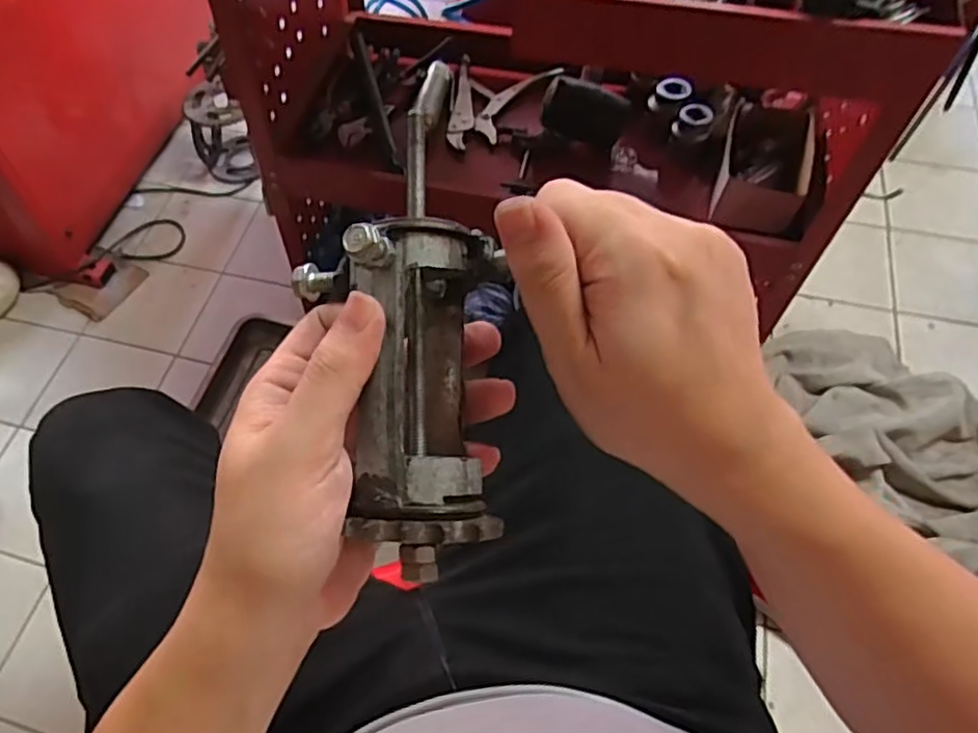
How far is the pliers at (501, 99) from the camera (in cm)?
92.8
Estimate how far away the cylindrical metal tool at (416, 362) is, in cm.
23.9
